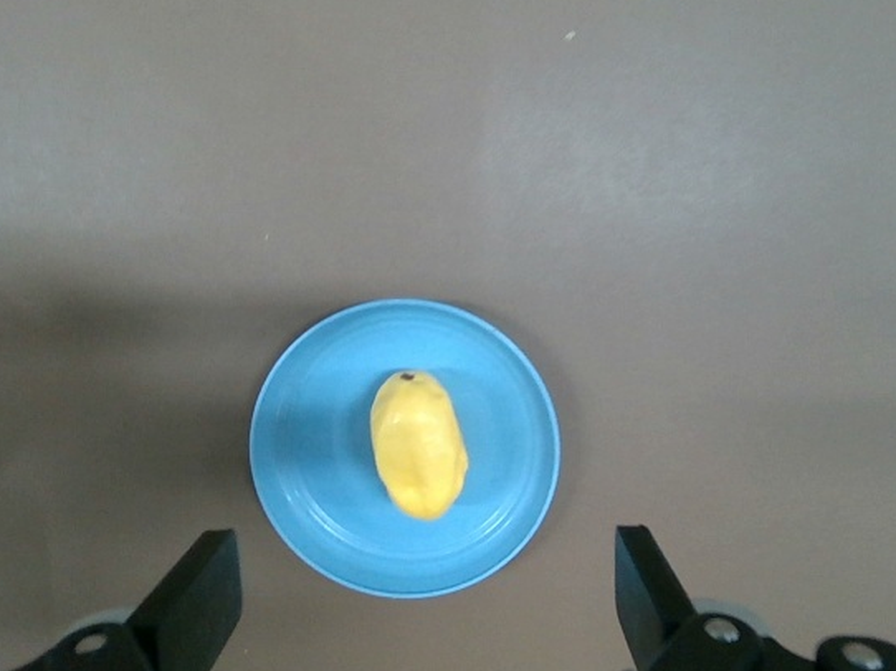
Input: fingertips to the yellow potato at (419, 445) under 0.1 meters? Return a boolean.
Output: False
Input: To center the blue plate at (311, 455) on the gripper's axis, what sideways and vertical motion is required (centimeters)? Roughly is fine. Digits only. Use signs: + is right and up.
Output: -9, -7
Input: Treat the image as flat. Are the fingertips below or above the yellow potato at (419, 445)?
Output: Below
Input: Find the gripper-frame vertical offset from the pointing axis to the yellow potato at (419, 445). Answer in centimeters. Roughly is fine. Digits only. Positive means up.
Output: -4
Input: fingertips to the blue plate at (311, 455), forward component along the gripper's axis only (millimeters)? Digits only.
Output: 254
